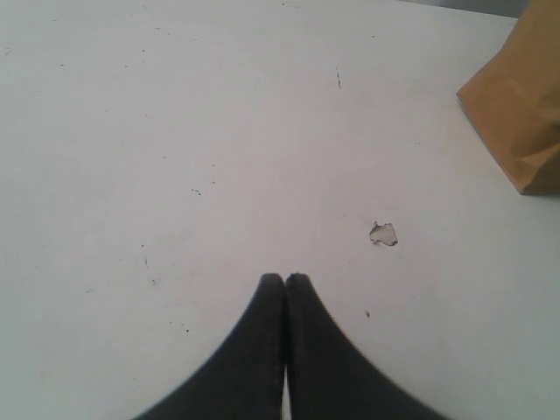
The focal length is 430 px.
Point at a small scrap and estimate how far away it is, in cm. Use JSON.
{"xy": [382, 233], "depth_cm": 31.6}
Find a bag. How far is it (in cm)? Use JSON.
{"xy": [521, 115], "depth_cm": 35.3}
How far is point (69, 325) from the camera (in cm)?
23.8
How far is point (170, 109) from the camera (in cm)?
39.0
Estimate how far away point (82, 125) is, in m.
0.358
